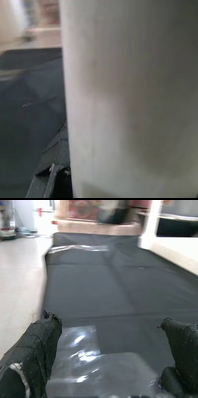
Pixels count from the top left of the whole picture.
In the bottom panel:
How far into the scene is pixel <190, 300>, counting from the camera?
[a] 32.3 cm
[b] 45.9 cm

[a] 32.3 cm

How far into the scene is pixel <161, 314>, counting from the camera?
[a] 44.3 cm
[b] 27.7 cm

[b] 27.7 cm

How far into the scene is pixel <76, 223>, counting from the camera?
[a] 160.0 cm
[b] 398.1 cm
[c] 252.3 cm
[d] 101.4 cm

[d] 101.4 cm

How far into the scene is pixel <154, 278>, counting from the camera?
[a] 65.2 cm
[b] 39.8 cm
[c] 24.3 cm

[b] 39.8 cm

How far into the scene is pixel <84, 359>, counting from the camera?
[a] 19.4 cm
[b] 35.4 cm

[a] 19.4 cm

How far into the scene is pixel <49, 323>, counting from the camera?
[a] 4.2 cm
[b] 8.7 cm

[b] 8.7 cm

